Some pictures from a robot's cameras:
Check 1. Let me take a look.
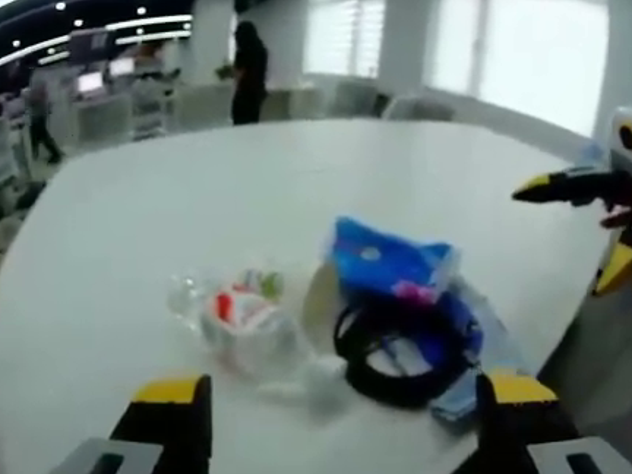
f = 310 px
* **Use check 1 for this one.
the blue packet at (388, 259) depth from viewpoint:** 31.0 cm
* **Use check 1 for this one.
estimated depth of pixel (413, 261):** 29.5 cm
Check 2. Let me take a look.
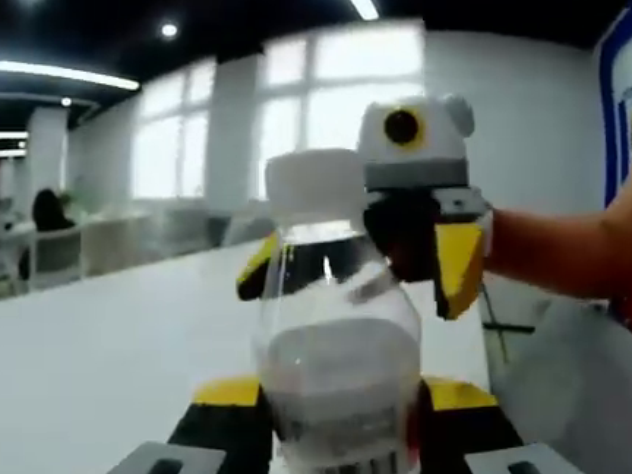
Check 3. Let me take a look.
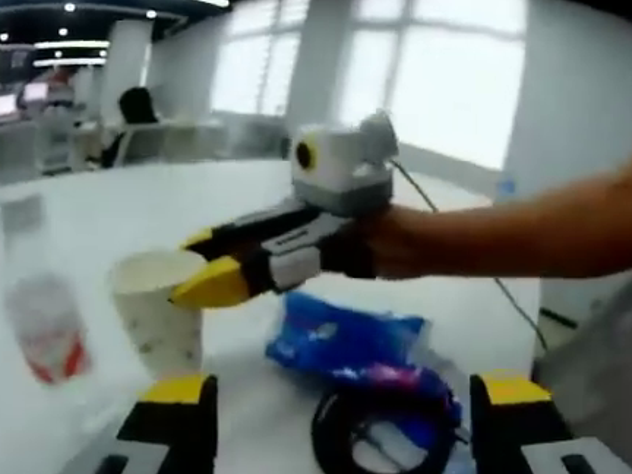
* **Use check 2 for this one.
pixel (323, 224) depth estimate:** 8.5 cm
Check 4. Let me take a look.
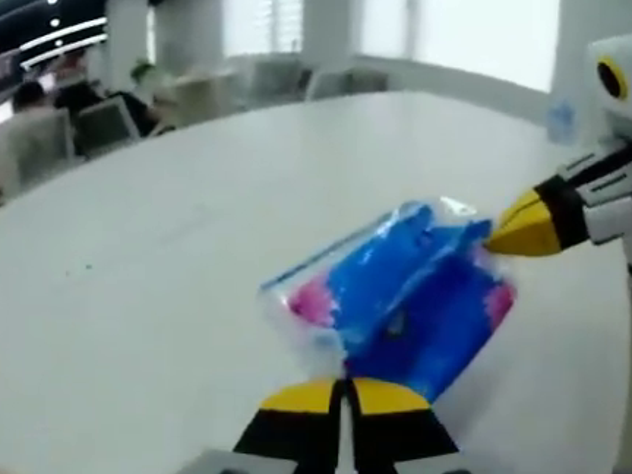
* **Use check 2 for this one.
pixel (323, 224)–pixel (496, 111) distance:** 266.3 cm
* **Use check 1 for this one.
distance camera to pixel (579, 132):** 157.5 cm
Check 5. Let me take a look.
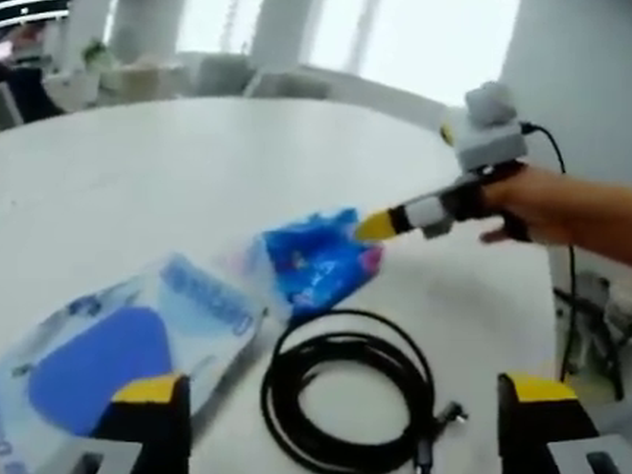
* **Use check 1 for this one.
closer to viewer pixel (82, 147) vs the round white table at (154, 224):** the round white table at (154, 224)
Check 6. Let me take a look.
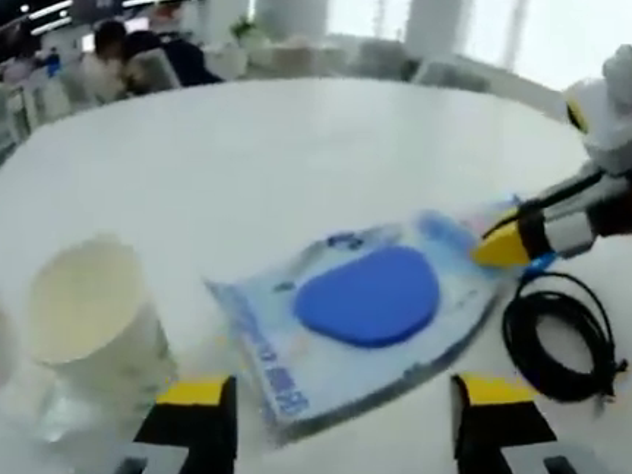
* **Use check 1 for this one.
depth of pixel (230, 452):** 17.2 cm
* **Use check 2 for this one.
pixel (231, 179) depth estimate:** 320.7 cm
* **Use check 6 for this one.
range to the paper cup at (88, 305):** 9.8 cm
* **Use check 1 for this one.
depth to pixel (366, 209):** 51.6 cm
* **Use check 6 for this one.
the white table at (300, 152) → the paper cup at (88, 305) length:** 35.4 cm
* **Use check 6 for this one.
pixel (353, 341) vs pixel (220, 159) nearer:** pixel (353, 341)
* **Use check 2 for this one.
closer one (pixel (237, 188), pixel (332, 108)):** pixel (332, 108)
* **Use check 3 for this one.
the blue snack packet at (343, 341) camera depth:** 25.8 cm
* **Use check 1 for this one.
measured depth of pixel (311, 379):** 23.4 cm
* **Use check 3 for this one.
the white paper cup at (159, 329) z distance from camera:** 17.6 cm
